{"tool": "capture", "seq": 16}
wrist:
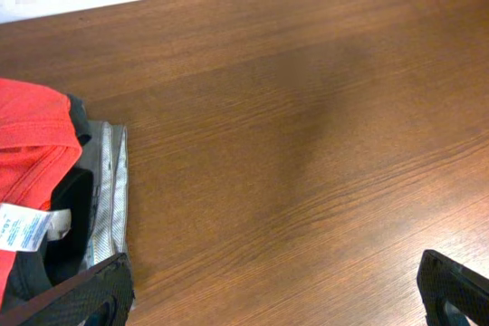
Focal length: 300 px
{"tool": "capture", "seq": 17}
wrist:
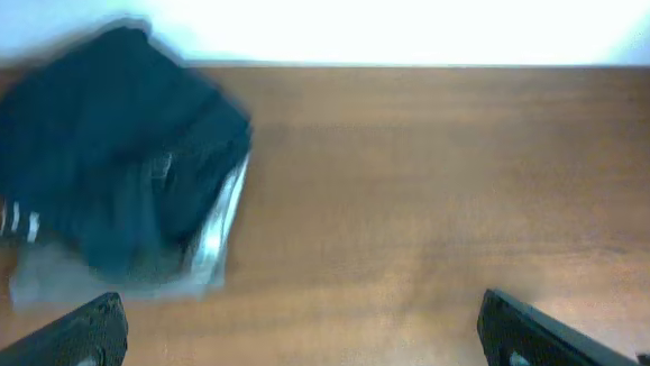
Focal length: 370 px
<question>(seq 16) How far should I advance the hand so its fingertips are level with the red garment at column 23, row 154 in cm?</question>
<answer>Roughly 15.8 centimetres ahead of the tips.</answer>
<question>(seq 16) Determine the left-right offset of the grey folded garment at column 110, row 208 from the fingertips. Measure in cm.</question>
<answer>That's 18.9 centimetres left.</answer>
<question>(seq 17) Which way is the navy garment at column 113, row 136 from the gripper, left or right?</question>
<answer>From what I can see, left.</answer>
